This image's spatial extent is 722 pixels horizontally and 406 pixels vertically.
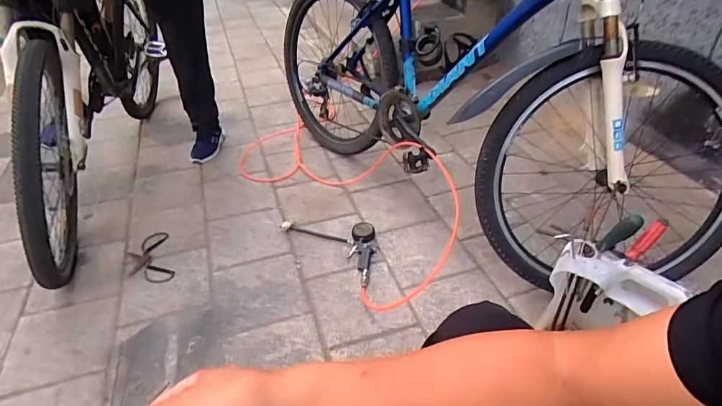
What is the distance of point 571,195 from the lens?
1174 mm

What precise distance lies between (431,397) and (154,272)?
3.727 ft

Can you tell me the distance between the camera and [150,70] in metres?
1.903

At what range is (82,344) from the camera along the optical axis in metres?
1.109

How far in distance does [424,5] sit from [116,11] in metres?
1.323

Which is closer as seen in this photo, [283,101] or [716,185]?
[716,185]

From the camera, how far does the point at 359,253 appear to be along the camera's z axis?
1.360 m

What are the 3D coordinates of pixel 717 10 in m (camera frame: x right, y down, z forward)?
(1.101, -0.594, 1.393)

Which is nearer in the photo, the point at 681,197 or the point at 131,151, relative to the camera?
the point at 681,197

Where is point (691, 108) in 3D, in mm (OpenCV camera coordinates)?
(1057, -302, 1442)

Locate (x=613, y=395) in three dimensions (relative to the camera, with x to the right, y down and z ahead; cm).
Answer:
(18.4, 14.0, 32.9)

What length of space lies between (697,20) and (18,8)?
6.360 ft

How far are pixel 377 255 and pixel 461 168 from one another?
545mm

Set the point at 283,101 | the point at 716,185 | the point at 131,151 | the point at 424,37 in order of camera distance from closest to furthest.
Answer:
the point at 424,37 < the point at 716,185 < the point at 131,151 < the point at 283,101

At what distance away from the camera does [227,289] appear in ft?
4.135

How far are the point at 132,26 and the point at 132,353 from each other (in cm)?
131.3

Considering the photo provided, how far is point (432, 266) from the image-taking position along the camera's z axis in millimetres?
1301

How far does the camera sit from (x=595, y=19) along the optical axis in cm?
102.6

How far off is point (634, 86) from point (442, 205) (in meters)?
0.696

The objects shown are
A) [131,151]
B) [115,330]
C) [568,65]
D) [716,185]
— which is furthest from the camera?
[131,151]

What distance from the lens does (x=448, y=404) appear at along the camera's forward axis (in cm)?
36.3

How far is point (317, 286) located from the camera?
4.182 feet

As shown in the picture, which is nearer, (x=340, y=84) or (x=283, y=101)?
(x=340, y=84)
